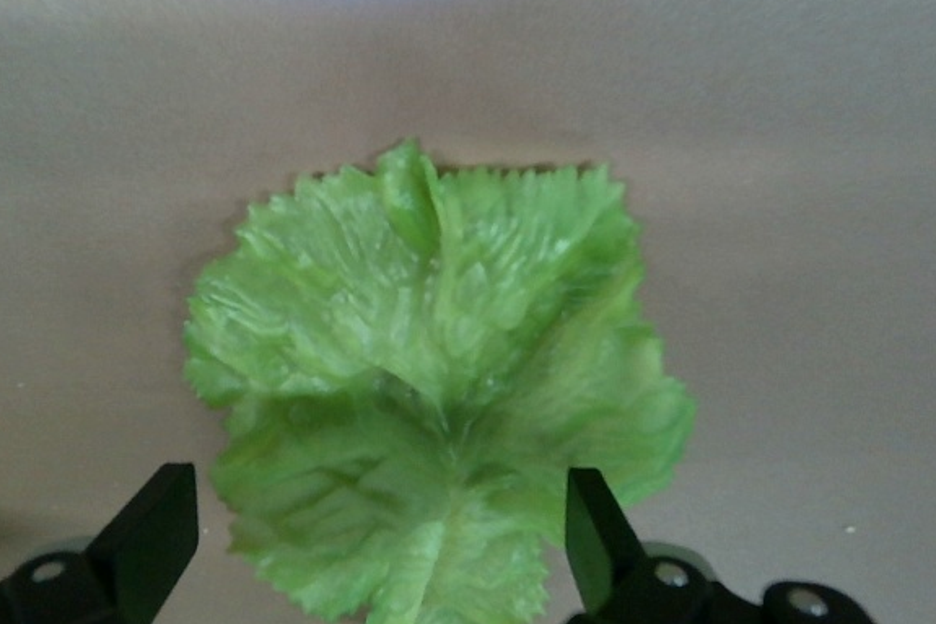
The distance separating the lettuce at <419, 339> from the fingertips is 1.7 in.
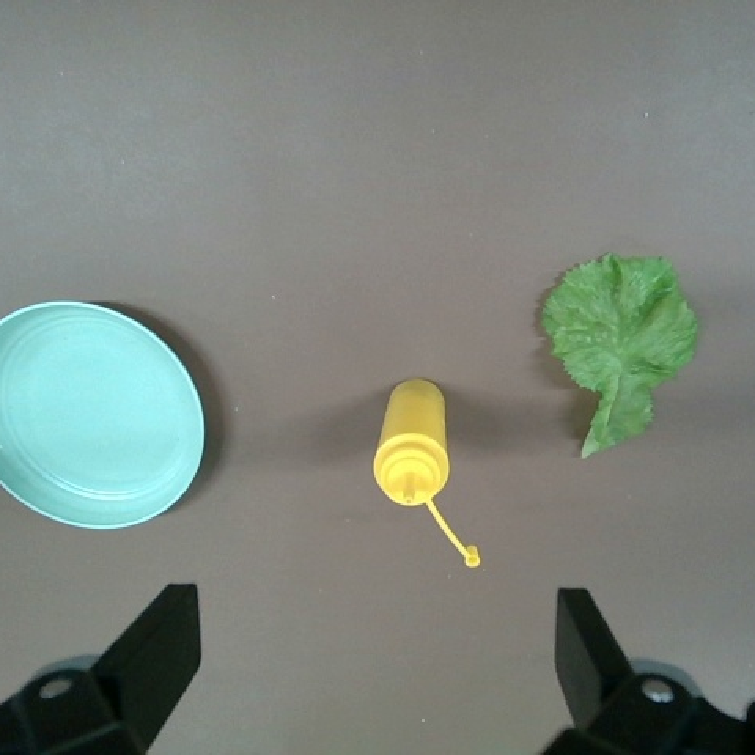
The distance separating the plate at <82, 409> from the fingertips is 17.7 in.
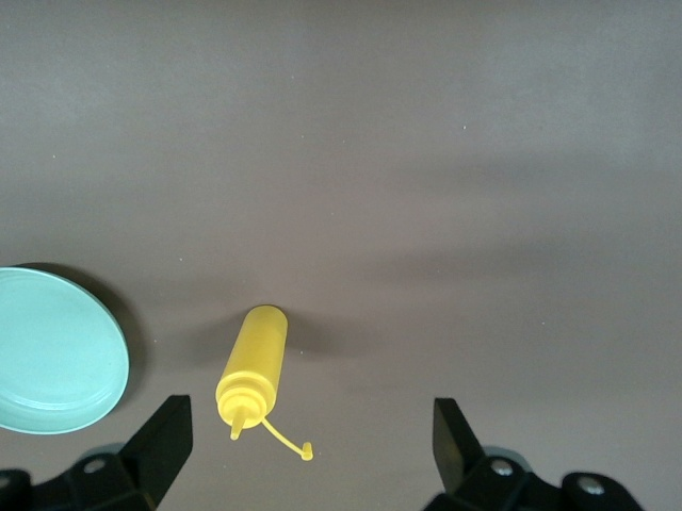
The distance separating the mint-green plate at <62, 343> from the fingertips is 16.1 in.
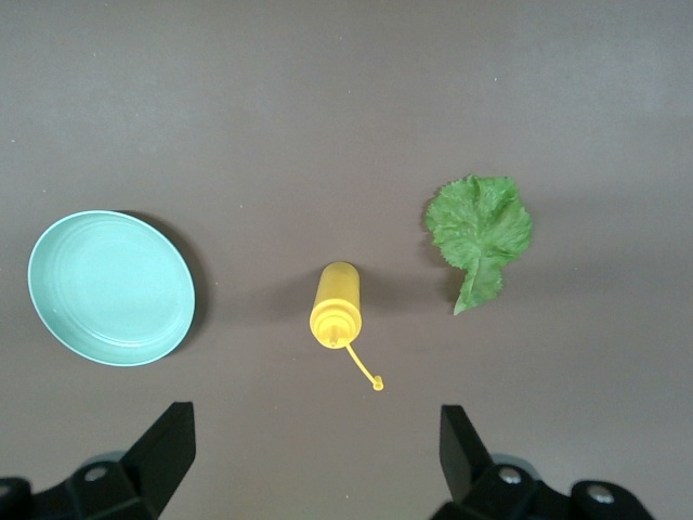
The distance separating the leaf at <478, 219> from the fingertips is 14.6 in.
